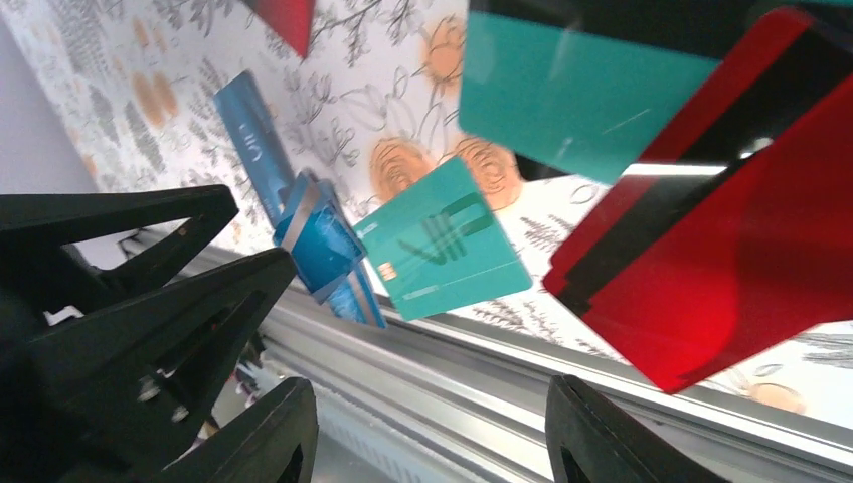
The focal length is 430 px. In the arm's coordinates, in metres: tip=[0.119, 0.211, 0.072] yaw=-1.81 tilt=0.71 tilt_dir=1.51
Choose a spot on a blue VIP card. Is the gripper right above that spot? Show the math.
Blue VIP card: at (443, 256)
Where the gripper would land: (571, 266)
Error right in the picture ≈ -0.054 m
Error up in the picture ≈ -0.018 m (measured parallel to the ground, though from here the point appears above the landing spot)
Picture right, in the arm's axes = (cos(yaw), sin(yaw)) = (cos(-1.81), sin(-1.81)) = (-0.237, -0.972)
Picture up, in the arm's axes = (-sin(yaw), cos(yaw)) = (0.972, -0.237)
Move = error right × picture right + error up × picture up = -0.054 × (-0.237, -0.972) + (-0.018) × (0.972, -0.237) = (-0.005, 0.057) m
Goal = tip + move = (0.119, 0.211) + (-0.005, 0.057) = (0.114, 0.268) m
Distance to move = √((-0.005)² + 0.057²) = 0.057 m
Lined up (within 0.02 m)? 0.057 ≥ 0.02, so no
